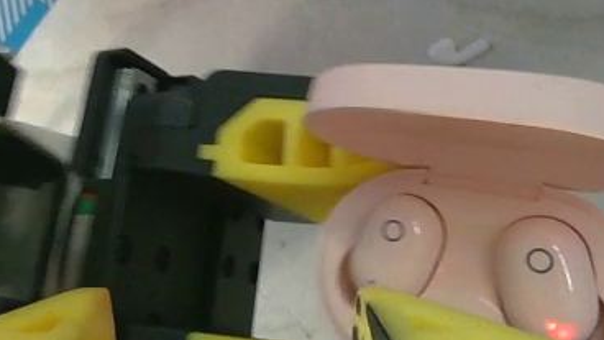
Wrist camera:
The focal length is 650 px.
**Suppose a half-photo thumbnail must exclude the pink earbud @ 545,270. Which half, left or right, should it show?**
Left

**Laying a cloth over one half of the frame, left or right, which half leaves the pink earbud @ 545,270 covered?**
Right

